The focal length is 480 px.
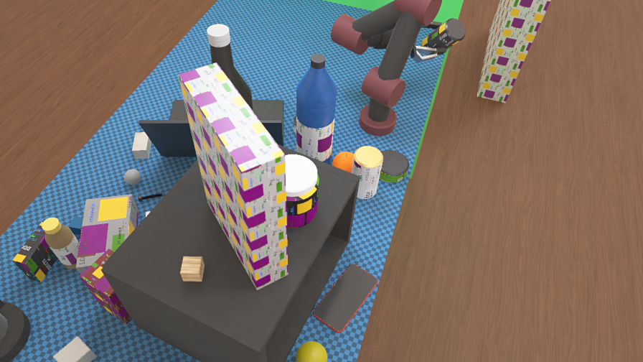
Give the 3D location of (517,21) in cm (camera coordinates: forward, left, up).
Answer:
(226.1, -92.2, 75.3)

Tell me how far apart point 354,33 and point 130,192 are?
669 mm

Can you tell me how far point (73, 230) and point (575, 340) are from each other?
5.642 feet

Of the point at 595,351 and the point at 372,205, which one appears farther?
the point at 595,351

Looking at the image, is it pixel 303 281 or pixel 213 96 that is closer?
pixel 213 96

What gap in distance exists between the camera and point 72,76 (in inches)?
102.39

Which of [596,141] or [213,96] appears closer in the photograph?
[213,96]

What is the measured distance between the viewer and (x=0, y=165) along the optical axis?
7.170 ft

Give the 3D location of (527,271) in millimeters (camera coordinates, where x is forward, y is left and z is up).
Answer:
(1952, -837, -367)

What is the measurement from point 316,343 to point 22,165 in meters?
1.928

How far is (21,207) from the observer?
2045mm

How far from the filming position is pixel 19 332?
875 mm

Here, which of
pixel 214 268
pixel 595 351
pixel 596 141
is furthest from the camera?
pixel 596 141

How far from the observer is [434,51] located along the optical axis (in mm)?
1328

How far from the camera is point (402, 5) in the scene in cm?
109.9

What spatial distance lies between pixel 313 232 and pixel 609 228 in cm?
182.0

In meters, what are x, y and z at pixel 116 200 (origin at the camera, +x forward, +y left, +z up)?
(1.038, 0.443, -0.041)

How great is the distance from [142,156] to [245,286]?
0.598m

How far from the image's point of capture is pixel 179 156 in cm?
120.4

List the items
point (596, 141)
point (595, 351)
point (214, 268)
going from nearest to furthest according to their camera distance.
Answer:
point (214, 268) < point (595, 351) < point (596, 141)

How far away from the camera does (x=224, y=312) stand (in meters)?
0.718

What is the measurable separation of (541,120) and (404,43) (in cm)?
170.8

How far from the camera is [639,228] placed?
83.25 inches
